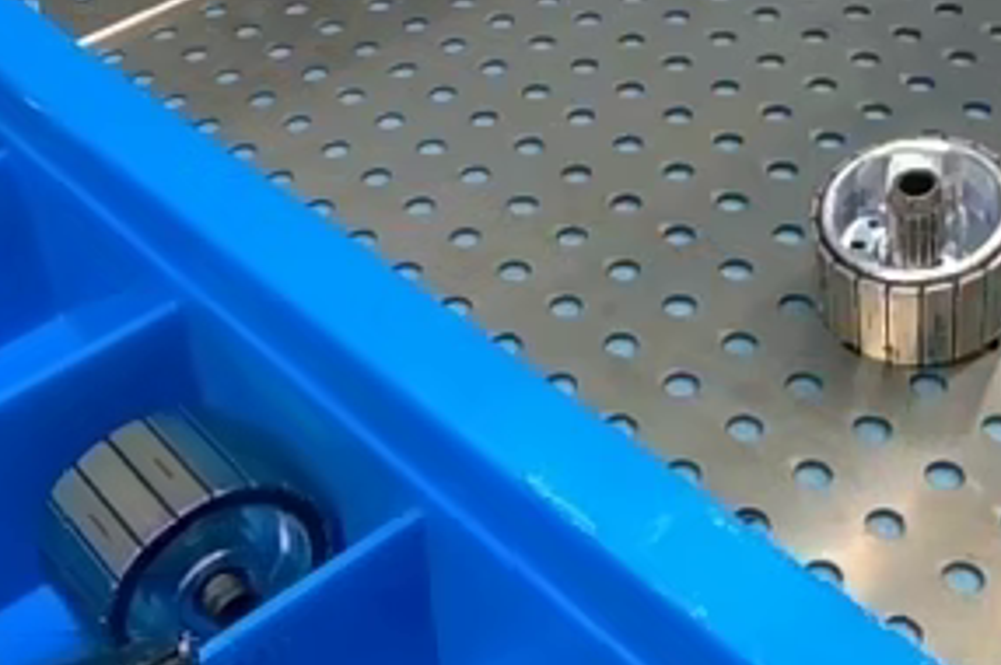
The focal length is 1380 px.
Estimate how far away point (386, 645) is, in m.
0.175
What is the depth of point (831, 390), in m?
0.244
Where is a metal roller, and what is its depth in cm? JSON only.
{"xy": [922, 222], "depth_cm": 23.8}
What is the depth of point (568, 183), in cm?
29.1
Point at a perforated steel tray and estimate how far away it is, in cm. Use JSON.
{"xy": [572, 82], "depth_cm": 31.7}
